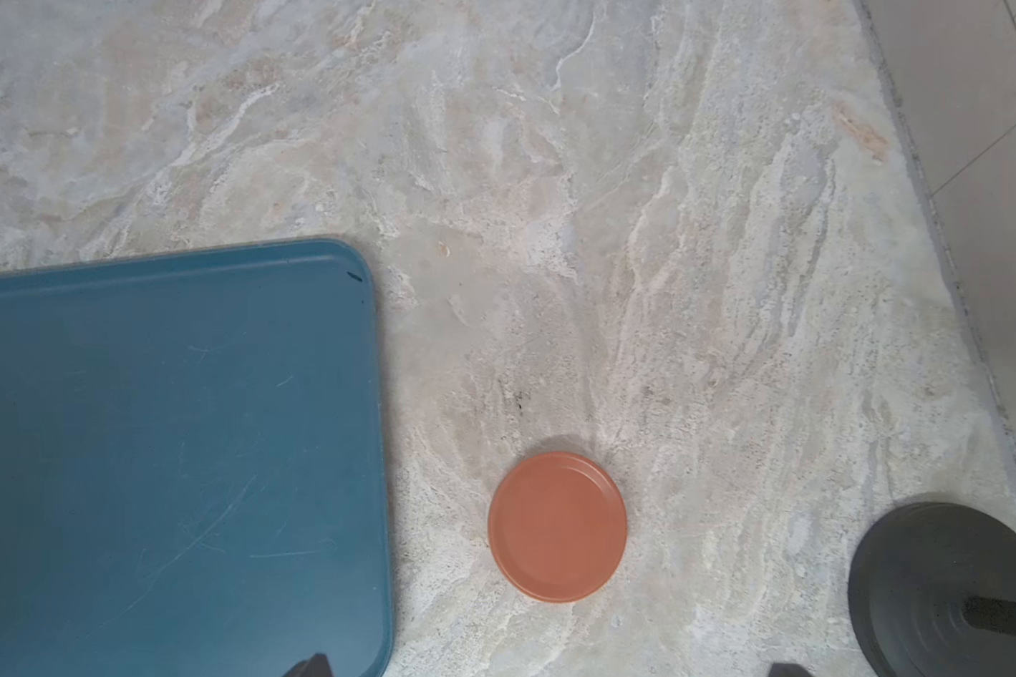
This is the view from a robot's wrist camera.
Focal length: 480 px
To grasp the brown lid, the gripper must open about 81 millimetres.
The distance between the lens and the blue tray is 288 millimetres.
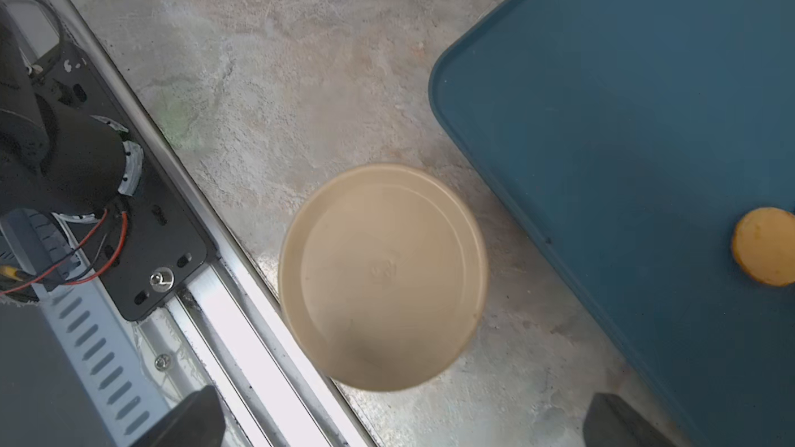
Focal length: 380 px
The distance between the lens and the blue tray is 254 millimetres.
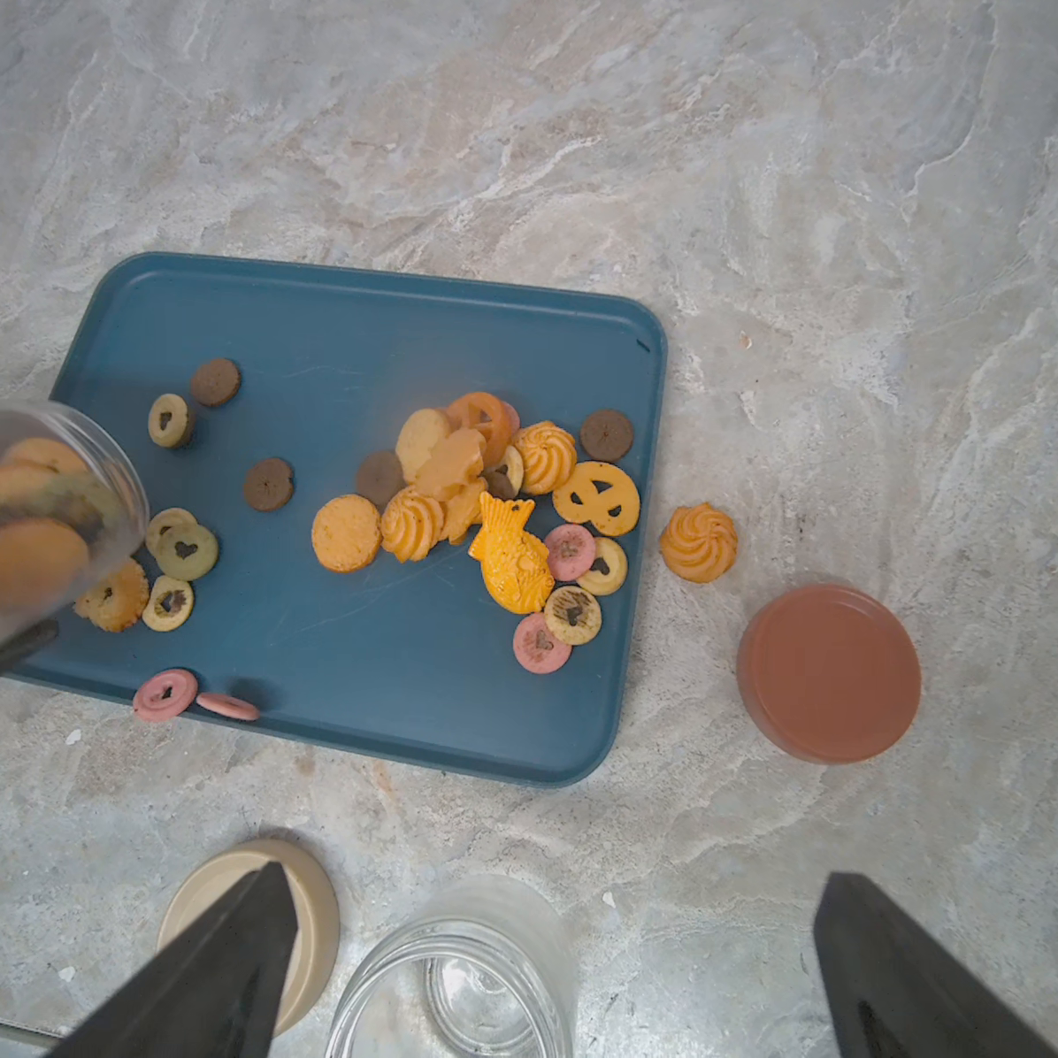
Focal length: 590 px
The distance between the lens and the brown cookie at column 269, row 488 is 355 millimetres.
